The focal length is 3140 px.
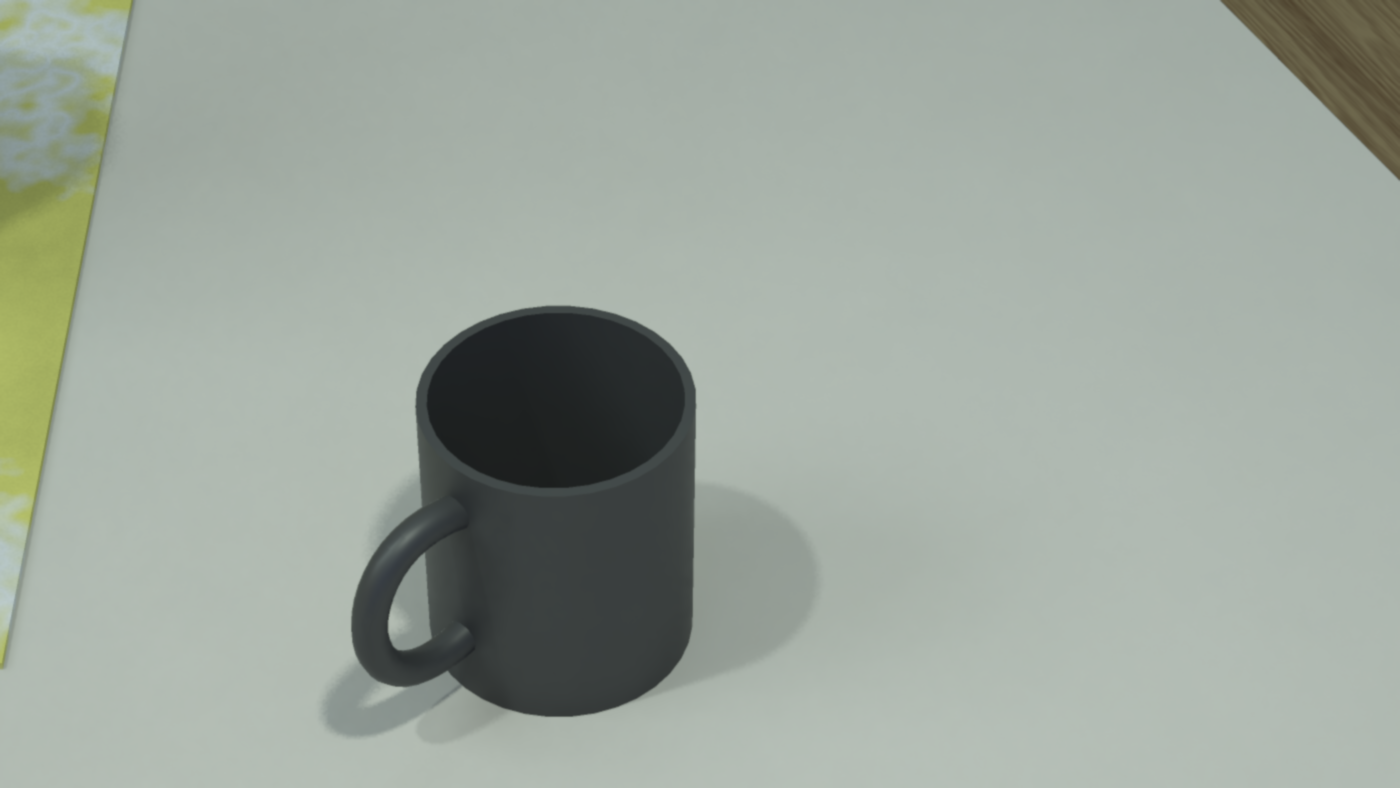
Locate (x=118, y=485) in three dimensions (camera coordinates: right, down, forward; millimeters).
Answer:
(-173, 27, 931)

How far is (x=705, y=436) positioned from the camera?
3.117 ft

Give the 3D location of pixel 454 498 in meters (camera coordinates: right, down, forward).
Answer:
(-0.064, 0.027, 0.823)

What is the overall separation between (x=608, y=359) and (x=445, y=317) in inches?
5.20

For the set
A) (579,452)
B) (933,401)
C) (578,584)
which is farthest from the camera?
(933,401)

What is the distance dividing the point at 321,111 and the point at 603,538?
29.6 cm

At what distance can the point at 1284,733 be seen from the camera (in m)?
0.866

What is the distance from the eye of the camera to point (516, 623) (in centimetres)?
84.3

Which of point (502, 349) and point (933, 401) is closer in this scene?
point (502, 349)

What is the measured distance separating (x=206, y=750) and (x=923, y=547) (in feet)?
0.707

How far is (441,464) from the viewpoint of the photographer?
0.820m

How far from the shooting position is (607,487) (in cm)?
81.1

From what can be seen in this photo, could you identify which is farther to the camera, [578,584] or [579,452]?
[579,452]

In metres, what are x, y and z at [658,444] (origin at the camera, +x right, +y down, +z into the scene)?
(-0.012, 0.014, 0.876)

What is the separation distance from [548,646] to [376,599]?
2.23 inches

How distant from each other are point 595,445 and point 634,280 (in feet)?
0.396

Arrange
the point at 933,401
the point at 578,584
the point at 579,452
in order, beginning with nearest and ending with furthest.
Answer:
the point at 578,584, the point at 579,452, the point at 933,401

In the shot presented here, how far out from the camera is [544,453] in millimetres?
897

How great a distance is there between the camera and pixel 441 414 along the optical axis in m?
0.857

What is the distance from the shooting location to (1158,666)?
0.883 m

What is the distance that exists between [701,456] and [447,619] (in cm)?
11.6

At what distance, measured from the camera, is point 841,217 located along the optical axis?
1027mm

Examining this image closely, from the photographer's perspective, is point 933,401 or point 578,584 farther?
point 933,401
